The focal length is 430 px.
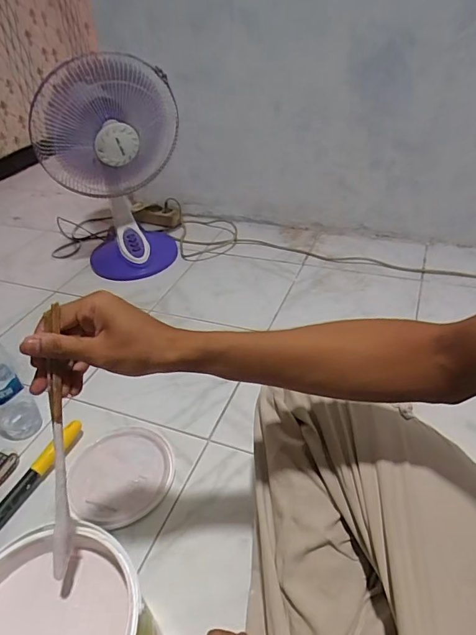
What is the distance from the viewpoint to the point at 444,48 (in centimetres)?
93.3

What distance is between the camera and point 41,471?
2.247ft

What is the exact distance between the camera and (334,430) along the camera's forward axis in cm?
49.0

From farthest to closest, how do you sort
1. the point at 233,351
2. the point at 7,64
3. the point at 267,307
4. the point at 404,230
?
the point at 7,64 → the point at 404,230 → the point at 267,307 → the point at 233,351

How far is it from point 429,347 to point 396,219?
3.071 feet

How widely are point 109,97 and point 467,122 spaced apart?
0.85 metres

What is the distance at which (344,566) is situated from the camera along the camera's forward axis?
468 millimetres

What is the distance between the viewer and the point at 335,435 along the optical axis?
0.49 meters

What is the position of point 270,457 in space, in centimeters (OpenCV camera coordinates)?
(4.0, 17.1, 52.8)

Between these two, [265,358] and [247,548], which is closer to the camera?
[265,358]

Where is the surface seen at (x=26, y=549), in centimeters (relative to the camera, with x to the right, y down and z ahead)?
(-21.9, 24.0, 44.8)

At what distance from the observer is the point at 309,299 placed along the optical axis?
1038mm

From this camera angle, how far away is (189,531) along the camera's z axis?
0.62 metres

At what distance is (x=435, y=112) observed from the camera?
1.03 m

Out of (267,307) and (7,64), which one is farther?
(7,64)

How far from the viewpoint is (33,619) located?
42.6cm

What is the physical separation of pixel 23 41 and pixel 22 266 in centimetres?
140.8

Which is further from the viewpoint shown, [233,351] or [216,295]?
[216,295]

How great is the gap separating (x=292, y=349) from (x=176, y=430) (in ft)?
1.44

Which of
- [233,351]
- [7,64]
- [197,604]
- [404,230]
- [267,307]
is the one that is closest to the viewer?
[233,351]

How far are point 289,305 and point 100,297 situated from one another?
682 mm

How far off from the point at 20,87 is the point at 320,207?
169.7 centimetres

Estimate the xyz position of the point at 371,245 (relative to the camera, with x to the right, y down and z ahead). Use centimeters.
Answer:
(37.7, -20.2, 121.9)
